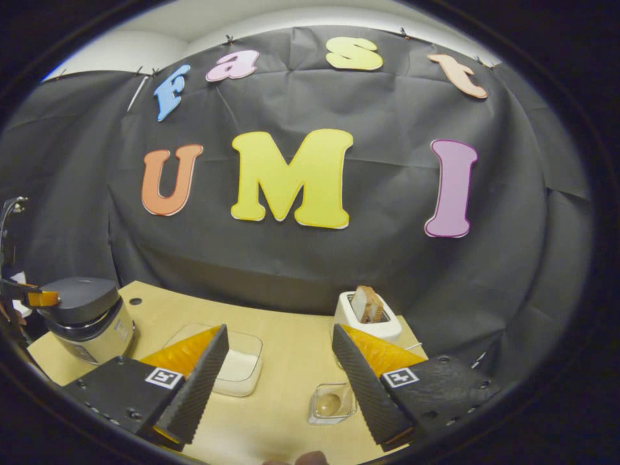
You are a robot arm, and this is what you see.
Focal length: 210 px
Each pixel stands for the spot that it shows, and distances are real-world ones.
Work out how far pixel (372, 151) is from pixel (382, 265). Approximately 36.6 cm.
Is the distance from the camera to pixel (298, 137) smaller than the distance from the camera to pixel (374, 317)? No.
How far from the camera would you say pixel (318, 97) is? Approximately 55.3 cm.
Quick one: depth of pixel (402, 201)? Approximately 53.8 cm.
Pixel (382, 265) is how far from the camera? Approximately 59.1 cm.
I'd like the distance from the camera to pixel (372, 151). Approximately 54.0 cm.
If you measured straight from pixel (402, 201) to pixel (423, 229) with a ruler, what would you get? Approximately 10.8 cm.
